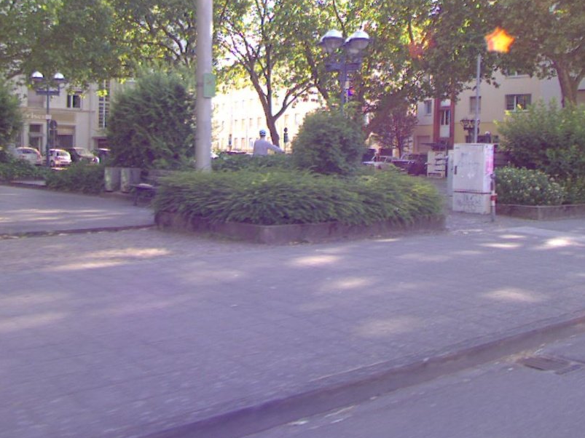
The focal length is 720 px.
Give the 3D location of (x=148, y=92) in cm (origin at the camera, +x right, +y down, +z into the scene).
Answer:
(-363, -308, 1787)

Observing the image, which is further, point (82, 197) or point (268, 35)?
point (268, 35)

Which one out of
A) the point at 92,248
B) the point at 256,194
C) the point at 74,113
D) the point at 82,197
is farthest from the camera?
the point at 74,113

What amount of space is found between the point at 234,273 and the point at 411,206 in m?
5.92

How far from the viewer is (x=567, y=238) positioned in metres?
12.9

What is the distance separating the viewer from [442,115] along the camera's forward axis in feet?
224

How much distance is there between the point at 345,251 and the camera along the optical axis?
31.9 feet

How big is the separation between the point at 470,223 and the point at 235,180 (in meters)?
5.29

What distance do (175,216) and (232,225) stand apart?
153 cm

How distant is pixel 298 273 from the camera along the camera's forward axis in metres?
7.98

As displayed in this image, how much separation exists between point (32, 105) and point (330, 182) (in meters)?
55.9

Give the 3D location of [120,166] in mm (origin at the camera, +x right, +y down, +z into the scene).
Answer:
(-4547, -1315, 18682)

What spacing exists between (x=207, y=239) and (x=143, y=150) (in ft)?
28.0

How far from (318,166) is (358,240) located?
9.97 feet

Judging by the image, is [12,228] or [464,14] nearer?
[12,228]

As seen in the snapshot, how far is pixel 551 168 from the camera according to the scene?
59.3ft

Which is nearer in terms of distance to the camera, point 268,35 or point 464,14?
point 464,14

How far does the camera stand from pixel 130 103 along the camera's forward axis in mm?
18646

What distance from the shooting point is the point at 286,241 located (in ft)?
34.6

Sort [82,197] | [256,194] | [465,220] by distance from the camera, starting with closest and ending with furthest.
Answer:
[256,194] < [465,220] < [82,197]

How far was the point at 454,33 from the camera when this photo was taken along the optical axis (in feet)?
121

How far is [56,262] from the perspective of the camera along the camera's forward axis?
788 cm

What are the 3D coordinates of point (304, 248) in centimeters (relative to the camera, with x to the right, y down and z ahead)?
(13, 38, 977)
